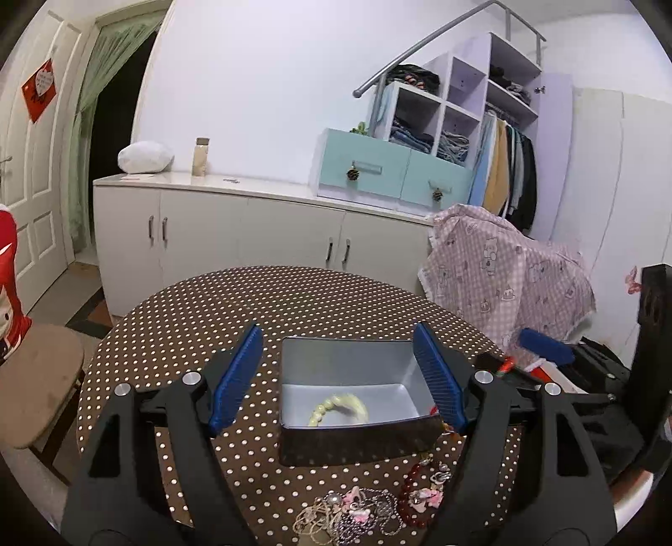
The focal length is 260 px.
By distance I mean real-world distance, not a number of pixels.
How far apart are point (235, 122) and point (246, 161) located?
230 millimetres

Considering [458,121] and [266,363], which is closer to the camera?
[266,363]

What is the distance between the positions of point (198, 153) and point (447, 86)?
125.9 cm

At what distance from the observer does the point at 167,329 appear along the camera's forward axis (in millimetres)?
259

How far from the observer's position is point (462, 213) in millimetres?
1057

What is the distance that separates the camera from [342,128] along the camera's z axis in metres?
1.27

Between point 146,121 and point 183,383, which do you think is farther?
point 146,121

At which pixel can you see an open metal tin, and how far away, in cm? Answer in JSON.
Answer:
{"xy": [345, 361], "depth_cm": 23.5}

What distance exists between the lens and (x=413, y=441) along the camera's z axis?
0.540 feet

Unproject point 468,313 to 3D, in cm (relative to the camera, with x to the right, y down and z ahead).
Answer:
(50.2, 20.7, 89.7)

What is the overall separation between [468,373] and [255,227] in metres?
0.96

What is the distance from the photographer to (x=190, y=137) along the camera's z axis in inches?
44.77

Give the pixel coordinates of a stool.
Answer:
(38,378)

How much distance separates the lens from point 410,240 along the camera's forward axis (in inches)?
42.83

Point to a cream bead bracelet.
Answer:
[338, 410]

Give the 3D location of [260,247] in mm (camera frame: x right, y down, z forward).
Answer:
(-301, -48, 980)

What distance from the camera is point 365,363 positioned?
240mm

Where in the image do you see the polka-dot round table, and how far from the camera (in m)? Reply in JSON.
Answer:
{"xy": [294, 303], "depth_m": 0.392}

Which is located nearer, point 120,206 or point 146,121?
point 120,206

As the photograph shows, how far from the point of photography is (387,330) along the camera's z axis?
1.209ft

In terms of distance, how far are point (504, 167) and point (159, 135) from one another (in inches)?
73.40
